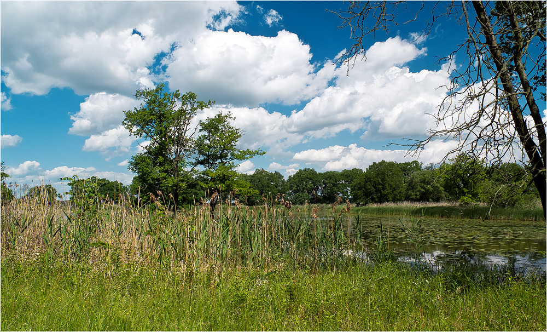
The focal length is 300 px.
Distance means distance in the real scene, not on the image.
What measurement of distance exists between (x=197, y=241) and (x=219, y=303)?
1767mm

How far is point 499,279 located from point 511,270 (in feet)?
1.69

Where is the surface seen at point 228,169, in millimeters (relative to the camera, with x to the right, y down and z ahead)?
(-3732, 294, 24750)

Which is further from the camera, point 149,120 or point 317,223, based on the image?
point 149,120

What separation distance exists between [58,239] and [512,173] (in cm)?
724

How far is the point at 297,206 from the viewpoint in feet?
25.4

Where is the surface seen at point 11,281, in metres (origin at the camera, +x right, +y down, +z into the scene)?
(-3.56, 1.57, 4.07)

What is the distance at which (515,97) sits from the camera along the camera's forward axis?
3.58m

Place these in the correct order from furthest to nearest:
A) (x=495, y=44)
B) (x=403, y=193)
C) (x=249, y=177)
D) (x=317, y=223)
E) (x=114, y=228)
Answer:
(x=249, y=177) → (x=403, y=193) → (x=317, y=223) → (x=114, y=228) → (x=495, y=44)

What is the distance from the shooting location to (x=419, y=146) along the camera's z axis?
11.5 ft

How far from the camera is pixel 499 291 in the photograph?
4.24m

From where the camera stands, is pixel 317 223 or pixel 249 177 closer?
pixel 317 223

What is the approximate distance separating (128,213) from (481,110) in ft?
20.2

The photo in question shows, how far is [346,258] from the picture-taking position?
6.17 meters

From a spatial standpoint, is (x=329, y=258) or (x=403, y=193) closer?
(x=329, y=258)

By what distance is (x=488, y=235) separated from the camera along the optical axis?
12.4m

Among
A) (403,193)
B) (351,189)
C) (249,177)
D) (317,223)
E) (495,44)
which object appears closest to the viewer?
(495,44)

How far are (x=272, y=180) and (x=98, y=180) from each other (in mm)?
66223

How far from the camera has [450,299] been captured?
3.87m

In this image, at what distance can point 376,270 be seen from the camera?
17.1 feet

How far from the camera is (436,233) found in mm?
12992

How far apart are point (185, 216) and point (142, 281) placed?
73.2 inches

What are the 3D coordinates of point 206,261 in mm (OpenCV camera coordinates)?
(-1112, 1585, 4969)
